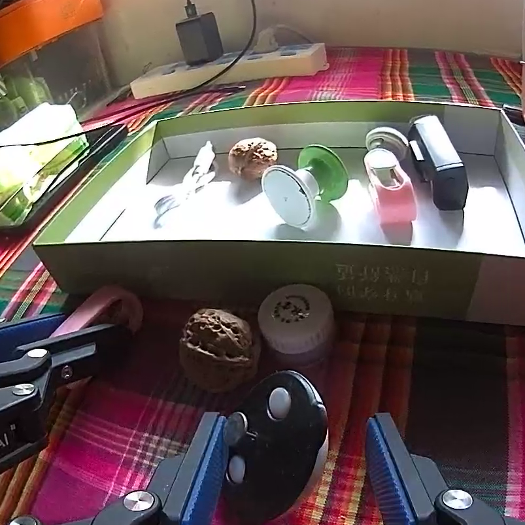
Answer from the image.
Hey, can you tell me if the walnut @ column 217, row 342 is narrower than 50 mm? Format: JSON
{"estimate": true}

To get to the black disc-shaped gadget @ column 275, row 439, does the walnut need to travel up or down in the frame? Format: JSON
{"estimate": "down"}

